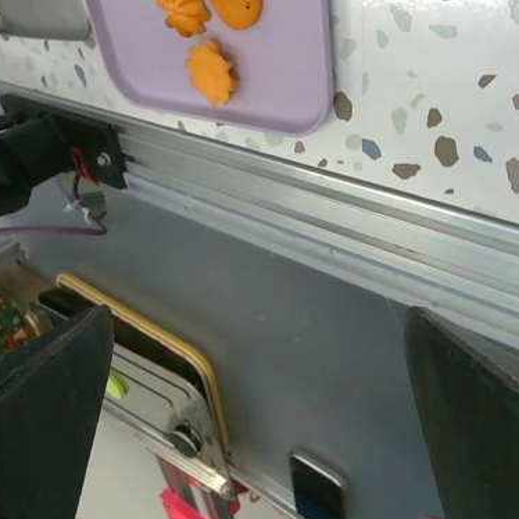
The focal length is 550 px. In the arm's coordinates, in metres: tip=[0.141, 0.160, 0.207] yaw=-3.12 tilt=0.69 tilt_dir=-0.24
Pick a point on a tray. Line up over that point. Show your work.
Tray: at (281, 56)
Where the gripper would land: (515, 79)
Offset right in the picture ≈ -0.143 m
Offset up in the picture ≈ -0.022 m, ignoring height (the point only appears above the landing spot because of the viewpoint)
Picture right, in the arm's axes = (cos(yaw), sin(yaw)) = (cos(-3.12), sin(-3.12)) = (-1.000, -0.022)
Picture up, in the arm's axes = (-sin(yaw), cos(yaw)) = (0.022, -1.000)
Move = offset right × picture right + offset up × picture up = -0.143 × (-1.000, -0.022) + (-0.022) × (0.022, -1.000) = (0.143, 0.025) m
Target = tip + move = (0.141, 0.160) + (0.143, 0.025) = (0.284, 0.185) m
Length of the move = √(0.143² + 0.025²) = 0.145 m
Lined up before moving (within 0.02 m)? 0.145 ≥ 0.02, so no
